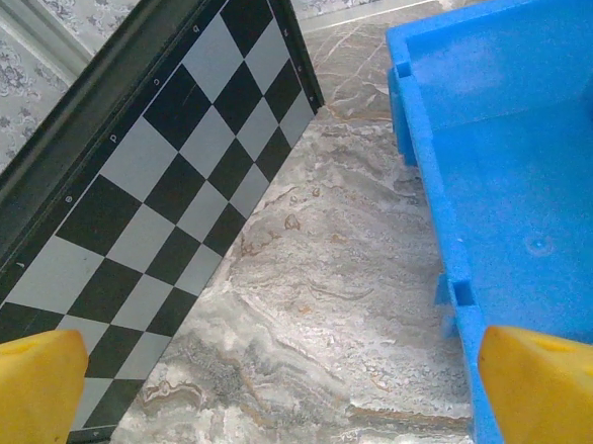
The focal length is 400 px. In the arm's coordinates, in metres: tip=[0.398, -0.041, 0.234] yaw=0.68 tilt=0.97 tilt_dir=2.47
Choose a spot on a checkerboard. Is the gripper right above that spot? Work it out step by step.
Checkerboard: at (179, 161)
Where the gripper would land: (373, 391)
Error right in the image ≈ -0.098 m
Error up in the image ≈ 0.133 m
Image right, in the arm's axes = (cos(yaw), sin(yaw)) = (cos(0.68), sin(0.68)) = (0.778, 0.629)
Image up, in the arm's axes = (-sin(yaw), cos(yaw)) = (-0.629, 0.778)
Move = error right · image right + error up · image up = -0.098 · (0.778, 0.629) + 0.133 · (-0.629, 0.778) = (-0.160, 0.042) m
New position = tip + move = (0.398, -0.041) + (-0.160, 0.042) = (0.238, 0.001) m
Distance to move = √((-0.160)² + 0.042²) = 0.165 m
Lined up (within 0.02 m)? 0.165 ≥ 0.02, so no
